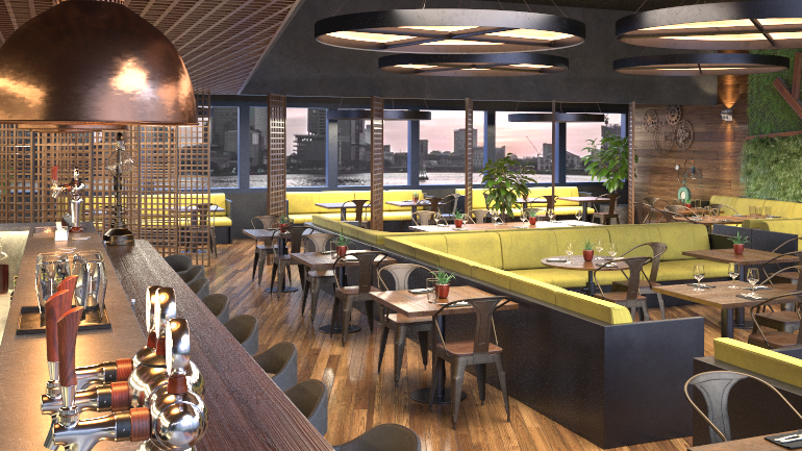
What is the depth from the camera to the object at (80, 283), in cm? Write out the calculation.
Opposite edges: (78, 253), (73, 304)
True size across the view: about 17.1 cm
Size in the image = sqrt((78 - 73)^2 + (304 - 253)^2) = 51 px
Focal length: about 920 px
Distance = focal length * true size / size in the image = 920 * 17.1 / 51 = 308.5 cm
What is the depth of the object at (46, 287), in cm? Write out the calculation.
Opposite edges: (42, 253), (44, 324)
True size across the view: about 22.7 cm
Size in the image = sqrt((44 - 42)^2 + (324 - 253)^2) = 71 px
Distance = focal length * true size / size in the image = 920 * 22.7 / 71 = 294.1 cm
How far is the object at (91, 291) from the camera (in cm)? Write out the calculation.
Opposite edges: (86, 253), (89, 320)
True size across the view: about 21.8 cm
Size in the image = sqrt((89 - 86)^2 + (320 - 253)^2) = 67 px
Distance = focal length * true size / size in the image = 920 * 21.8 / 67 = 299.3 cm
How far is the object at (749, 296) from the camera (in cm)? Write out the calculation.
Opposite edges: (736, 295), (766, 298)
True size across the view: about 23.8 cm
Size in the image = sqrt((766 - 736)^2 + (298 - 295)^2) = 30 px
Distance = focal length * true size / size in the image = 920 * 23.8 / 30 = 729.9 cm
